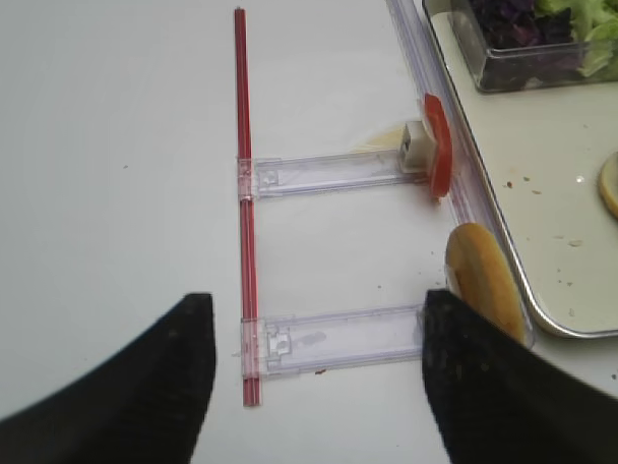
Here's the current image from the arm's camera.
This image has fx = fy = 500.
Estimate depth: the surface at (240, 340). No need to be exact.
34 centimetres.
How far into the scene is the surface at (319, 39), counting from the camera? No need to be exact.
50 centimetres.
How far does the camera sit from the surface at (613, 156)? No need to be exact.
39 centimetres.
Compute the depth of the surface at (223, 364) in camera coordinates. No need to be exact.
33 centimetres.
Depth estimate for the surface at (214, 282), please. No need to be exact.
36 centimetres.
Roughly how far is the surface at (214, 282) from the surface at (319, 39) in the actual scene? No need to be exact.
28 centimetres.
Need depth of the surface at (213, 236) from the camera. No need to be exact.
38 centimetres.
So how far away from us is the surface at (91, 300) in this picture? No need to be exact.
36 centimetres.
